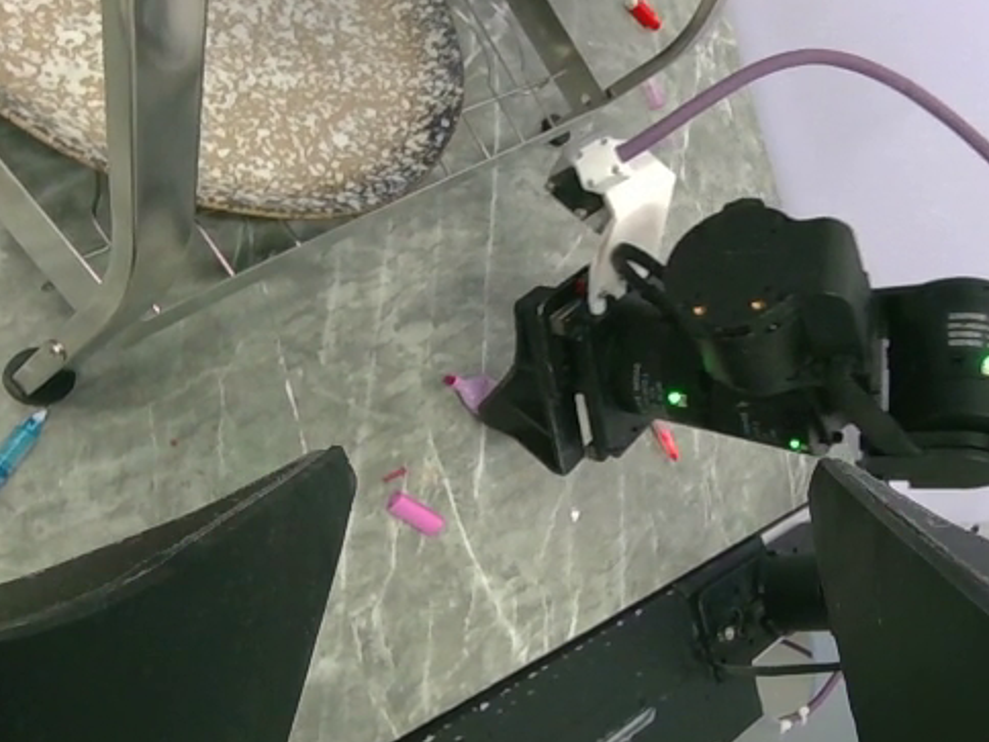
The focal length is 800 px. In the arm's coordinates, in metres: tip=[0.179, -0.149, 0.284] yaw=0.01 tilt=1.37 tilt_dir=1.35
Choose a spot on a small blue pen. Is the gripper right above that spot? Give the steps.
Small blue pen: pixel (7, 454)
Where the gripper would land: (100, 586)
Error right in the image ≈ -0.045 m
Error up in the image ≈ 0.043 m
Image right, in the arm's axes = (cos(yaw), sin(yaw)) = (cos(0.01), sin(0.01)) = (1.000, 0.010)
Image up, in the arm's axes = (-sin(yaw), cos(yaw)) = (-0.010, 1.000)
Move = error right · image right + error up · image up = -0.045 · (1.000, 0.010) + 0.043 · (-0.010, 1.000) = (-0.045, 0.043) m
Target = tip + move = (0.179, -0.149) + (-0.045, 0.043) = (0.134, -0.106) m
Length of the move = √((-0.045)² + 0.043²) = 0.062 m
Lined up (within 0.02 m)? 0.062 ≥ 0.02, so no
